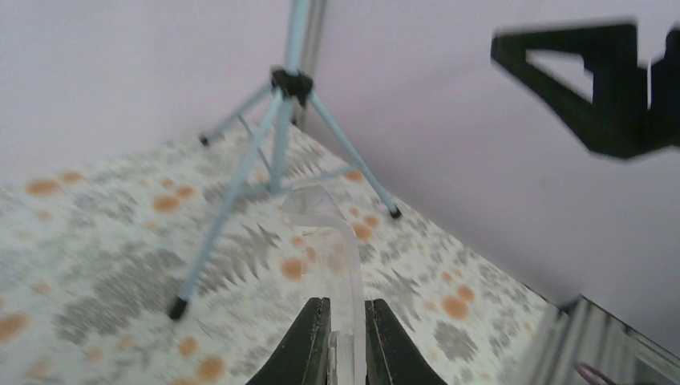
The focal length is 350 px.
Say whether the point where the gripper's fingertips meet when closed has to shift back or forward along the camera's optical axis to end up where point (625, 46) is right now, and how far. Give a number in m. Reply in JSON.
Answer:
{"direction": "forward", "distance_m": 0.069}

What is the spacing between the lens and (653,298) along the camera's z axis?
54.1 centimetres

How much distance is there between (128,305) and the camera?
41.8 cm

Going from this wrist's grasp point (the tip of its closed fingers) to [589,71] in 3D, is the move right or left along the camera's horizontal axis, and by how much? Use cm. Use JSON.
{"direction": "right", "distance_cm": 12.2}

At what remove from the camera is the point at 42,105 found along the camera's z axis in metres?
0.498

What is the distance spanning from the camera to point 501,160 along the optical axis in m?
0.616

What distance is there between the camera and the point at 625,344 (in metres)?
0.546

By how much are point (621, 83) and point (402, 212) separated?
53.5cm

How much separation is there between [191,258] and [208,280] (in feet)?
0.154

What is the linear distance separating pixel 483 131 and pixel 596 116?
1.607 ft

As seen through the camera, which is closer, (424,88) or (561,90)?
(561,90)

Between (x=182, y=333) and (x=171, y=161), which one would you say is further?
(x=171, y=161)

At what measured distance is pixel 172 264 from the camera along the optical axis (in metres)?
0.477

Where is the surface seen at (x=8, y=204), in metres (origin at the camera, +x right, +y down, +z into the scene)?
(-0.474, 0.019, 0.489)

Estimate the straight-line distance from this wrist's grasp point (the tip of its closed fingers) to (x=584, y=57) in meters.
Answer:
0.174

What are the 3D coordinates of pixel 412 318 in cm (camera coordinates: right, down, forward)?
(10.2, 18.3, 49.7)

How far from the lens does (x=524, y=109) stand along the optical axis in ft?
1.855

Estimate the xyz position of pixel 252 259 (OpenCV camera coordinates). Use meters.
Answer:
(-0.132, 0.101, 0.514)

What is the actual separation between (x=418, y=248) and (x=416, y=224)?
0.065 metres

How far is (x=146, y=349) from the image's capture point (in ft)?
1.259

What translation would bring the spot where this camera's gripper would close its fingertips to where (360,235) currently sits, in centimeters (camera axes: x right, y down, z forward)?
(3.1, 4.2, 51.3)

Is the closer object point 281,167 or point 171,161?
point 281,167

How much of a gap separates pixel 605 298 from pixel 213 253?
64.8cm

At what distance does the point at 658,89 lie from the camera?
0.507 ft

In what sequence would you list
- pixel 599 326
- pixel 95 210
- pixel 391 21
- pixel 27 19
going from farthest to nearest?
pixel 391 21, pixel 599 326, pixel 95 210, pixel 27 19

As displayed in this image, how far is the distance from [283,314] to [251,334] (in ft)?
0.160

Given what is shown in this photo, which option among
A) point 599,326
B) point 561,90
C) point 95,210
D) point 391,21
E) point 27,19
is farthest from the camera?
point 391,21
